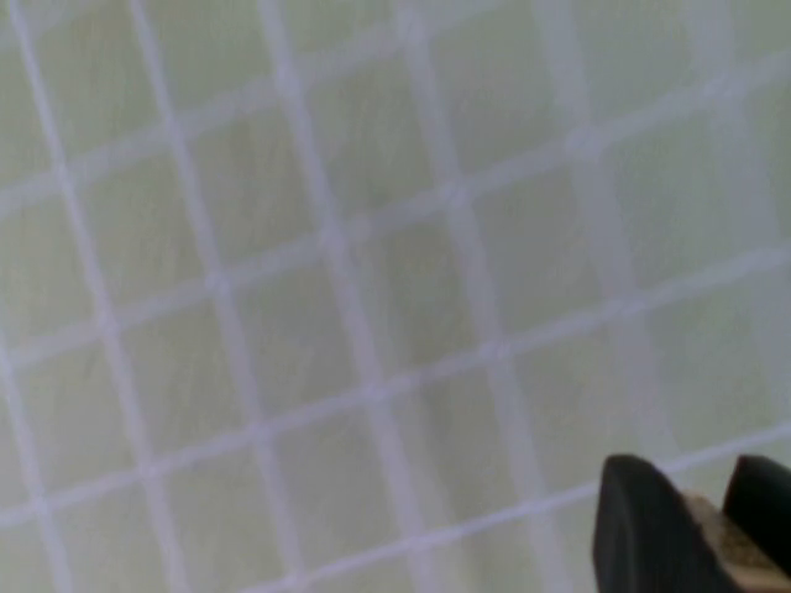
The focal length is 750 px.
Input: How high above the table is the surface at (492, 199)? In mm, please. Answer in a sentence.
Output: Relative to the table, the height of the surface at (492, 199) is 0 millimetres.
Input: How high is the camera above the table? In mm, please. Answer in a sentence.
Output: The lens's height over the table is 243 millimetres.
